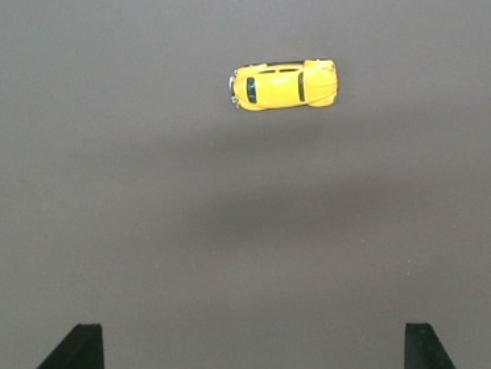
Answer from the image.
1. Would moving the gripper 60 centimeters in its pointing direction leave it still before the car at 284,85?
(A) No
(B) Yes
(A) No
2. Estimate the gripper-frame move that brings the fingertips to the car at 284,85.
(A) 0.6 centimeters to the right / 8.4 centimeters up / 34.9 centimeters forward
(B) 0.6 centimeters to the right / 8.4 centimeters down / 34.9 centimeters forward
(A) 0.6 centimeters to the right / 8.4 centimeters up / 34.9 centimeters forward
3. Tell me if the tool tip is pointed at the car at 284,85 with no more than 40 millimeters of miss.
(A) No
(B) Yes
(A) No
